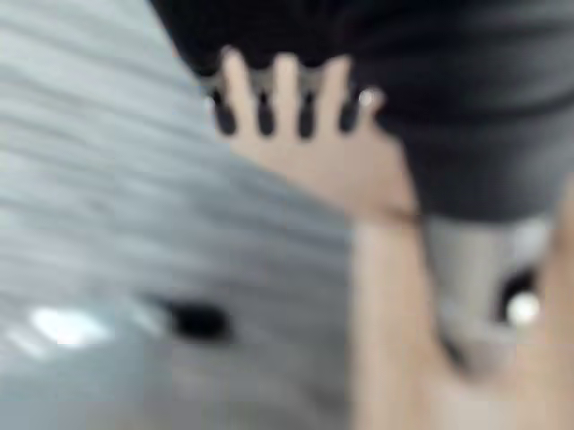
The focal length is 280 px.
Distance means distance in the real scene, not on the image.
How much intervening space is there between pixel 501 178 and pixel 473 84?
42mm

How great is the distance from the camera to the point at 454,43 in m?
0.074

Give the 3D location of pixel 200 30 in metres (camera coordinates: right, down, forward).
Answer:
(-0.038, -0.083, 0.114)

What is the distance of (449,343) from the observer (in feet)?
0.696

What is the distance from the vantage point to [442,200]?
0.125 meters

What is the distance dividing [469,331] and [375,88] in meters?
0.177

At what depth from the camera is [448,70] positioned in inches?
3.16

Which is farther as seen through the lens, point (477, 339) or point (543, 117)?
point (477, 339)

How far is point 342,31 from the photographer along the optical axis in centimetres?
9.0

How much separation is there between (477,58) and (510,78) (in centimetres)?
1.2

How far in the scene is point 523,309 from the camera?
16.8cm

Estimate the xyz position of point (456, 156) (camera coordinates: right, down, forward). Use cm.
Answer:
(6.0, -2.8, 10.3)

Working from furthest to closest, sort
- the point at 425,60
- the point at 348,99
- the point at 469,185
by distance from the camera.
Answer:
the point at 348,99 > the point at 469,185 > the point at 425,60

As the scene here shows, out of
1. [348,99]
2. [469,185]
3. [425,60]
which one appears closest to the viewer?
[425,60]

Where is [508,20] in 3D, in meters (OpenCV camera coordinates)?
(0.051, -0.051, 0.066)

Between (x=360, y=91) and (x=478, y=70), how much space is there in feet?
0.346

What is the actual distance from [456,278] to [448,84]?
4.72 inches

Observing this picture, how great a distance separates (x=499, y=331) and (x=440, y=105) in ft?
0.549

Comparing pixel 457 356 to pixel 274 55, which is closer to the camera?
pixel 274 55

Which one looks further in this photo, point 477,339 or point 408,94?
point 477,339

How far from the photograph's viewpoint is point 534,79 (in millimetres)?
77

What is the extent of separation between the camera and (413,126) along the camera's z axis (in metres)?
0.100

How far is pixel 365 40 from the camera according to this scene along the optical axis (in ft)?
0.282
